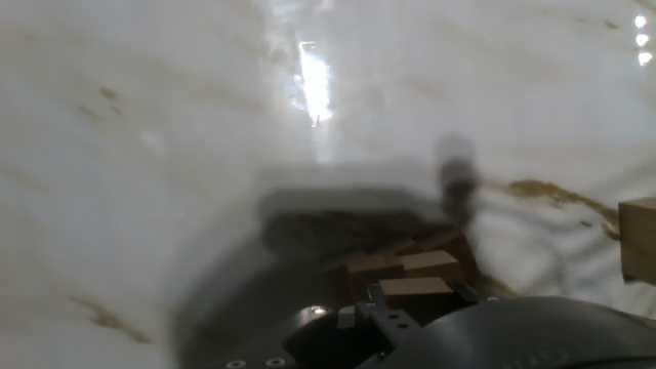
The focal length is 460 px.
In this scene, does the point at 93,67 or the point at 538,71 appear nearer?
the point at 93,67

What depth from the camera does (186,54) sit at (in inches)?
11.12

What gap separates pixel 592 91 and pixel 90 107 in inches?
12.49

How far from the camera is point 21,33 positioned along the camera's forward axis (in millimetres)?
274

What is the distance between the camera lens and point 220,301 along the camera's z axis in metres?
0.300

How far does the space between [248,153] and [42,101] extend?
125mm

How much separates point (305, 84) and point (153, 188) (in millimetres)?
115

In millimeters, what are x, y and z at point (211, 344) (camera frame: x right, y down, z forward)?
(-80, 103, 302)

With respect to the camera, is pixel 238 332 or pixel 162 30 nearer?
pixel 162 30

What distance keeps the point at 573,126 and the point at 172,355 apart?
301 mm

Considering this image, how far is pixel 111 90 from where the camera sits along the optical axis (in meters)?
0.281

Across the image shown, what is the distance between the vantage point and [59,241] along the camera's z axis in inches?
11.35

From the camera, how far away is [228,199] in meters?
0.293

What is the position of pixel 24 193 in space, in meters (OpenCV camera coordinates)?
(-0.189, 0.004, 0.284)

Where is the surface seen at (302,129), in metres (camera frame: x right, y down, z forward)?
(-0.020, -0.036, 0.293)

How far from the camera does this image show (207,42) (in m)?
0.283

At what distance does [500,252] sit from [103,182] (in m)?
0.259

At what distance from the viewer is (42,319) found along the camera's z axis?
0.960 ft

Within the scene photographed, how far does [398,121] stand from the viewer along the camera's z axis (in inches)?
11.68

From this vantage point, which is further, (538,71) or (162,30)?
(538,71)

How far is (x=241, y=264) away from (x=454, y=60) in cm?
18.9
